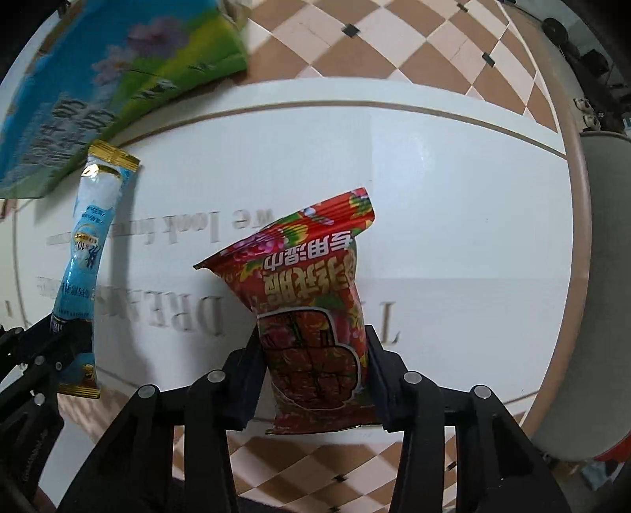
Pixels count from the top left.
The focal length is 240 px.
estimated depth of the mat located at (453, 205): 5.3 inches
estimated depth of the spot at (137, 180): 5.9 inches
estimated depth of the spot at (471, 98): 4.7 inches
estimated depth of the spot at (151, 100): 4.9 inches
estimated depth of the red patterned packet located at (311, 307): 3.2 inches
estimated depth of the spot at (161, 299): 6.3 inches
